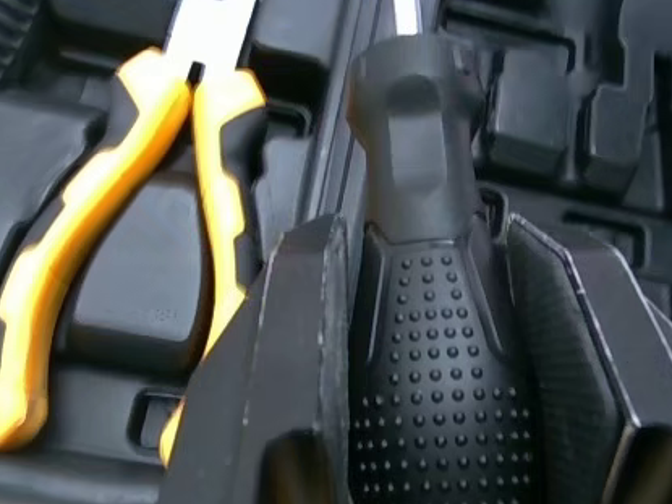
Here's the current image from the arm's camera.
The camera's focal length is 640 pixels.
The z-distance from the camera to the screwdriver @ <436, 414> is 2.8 inches.
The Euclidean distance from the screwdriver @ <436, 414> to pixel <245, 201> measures 3.4 inches.
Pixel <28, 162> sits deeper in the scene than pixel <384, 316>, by 2.8 inches.
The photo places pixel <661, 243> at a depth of 6.8 inches.
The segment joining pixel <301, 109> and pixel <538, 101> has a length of 2.5 inches.
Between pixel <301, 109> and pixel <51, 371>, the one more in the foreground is pixel <51, 371>.
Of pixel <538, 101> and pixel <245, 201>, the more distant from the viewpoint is pixel <538, 101>.
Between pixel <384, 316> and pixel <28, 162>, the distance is 4.2 inches.
